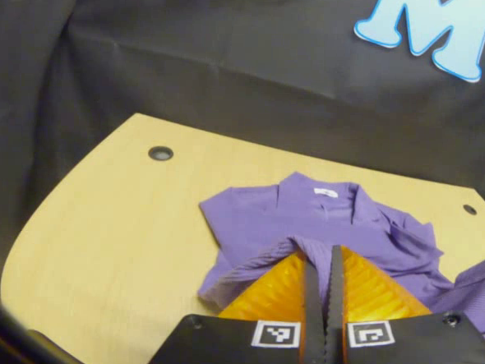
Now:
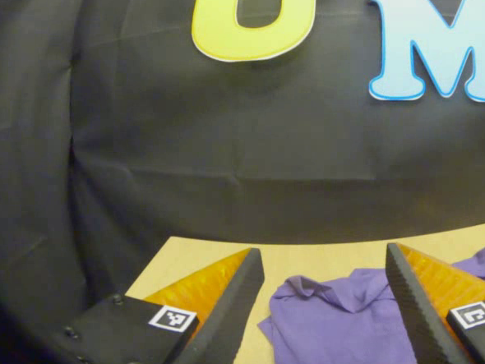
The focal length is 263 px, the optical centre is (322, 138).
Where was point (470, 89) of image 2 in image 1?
[437, 57]
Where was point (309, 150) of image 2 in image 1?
[286, 62]
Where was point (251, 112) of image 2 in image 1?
[250, 19]
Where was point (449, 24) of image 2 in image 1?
[442, 2]
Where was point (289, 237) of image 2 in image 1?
[245, 133]
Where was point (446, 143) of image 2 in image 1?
[400, 90]
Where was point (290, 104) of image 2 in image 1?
[286, 21]
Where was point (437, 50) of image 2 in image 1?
[422, 18]
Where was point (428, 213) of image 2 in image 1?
[365, 145]
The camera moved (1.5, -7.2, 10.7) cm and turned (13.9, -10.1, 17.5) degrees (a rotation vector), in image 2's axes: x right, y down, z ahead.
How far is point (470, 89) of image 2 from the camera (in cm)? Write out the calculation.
Same point in image 1: (437, 57)
Lens distortion: too large to triangulate
Depth by eye ≈ 50.7 cm
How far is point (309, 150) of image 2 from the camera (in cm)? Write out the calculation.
Same point in image 1: (286, 62)
Lens distortion: too large to triangulate
Depth by eye ≈ 56.6 cm
